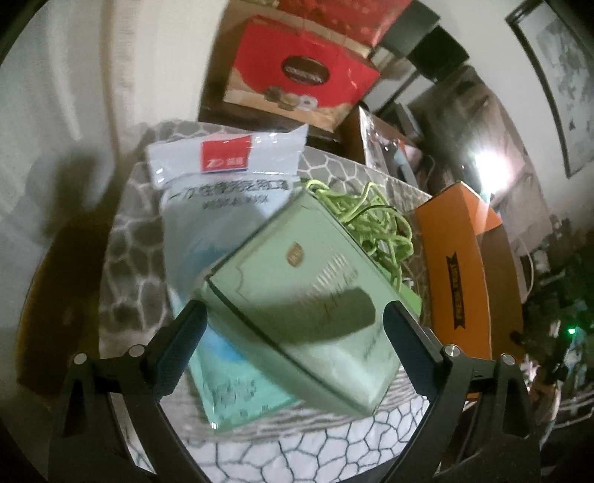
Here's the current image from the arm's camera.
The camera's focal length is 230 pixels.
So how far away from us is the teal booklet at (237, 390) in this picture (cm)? 14.5 centimetres
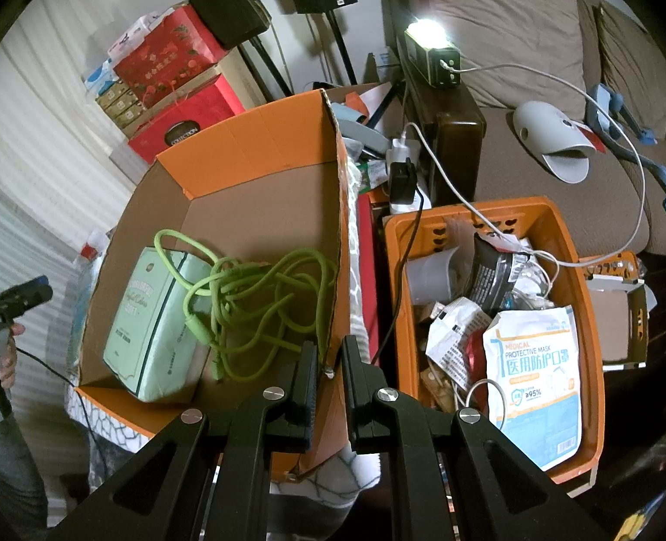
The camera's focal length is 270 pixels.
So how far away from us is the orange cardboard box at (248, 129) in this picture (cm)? 26.0 centimetres
